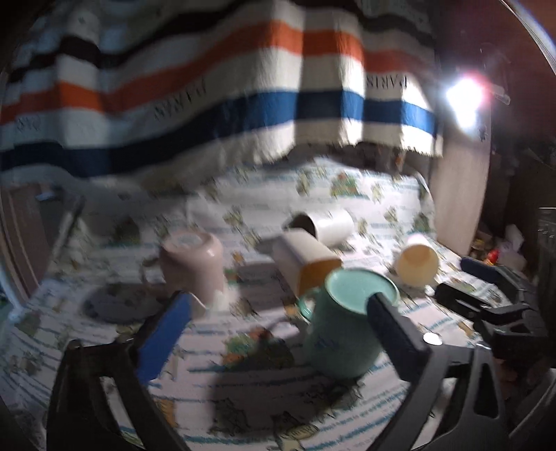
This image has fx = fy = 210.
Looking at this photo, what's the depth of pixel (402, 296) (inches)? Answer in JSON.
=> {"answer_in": 11.2}
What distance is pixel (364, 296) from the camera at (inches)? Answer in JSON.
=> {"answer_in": 6.6}
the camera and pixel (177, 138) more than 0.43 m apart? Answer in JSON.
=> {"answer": false}
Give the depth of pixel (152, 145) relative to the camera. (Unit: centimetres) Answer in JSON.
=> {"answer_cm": 31.0}
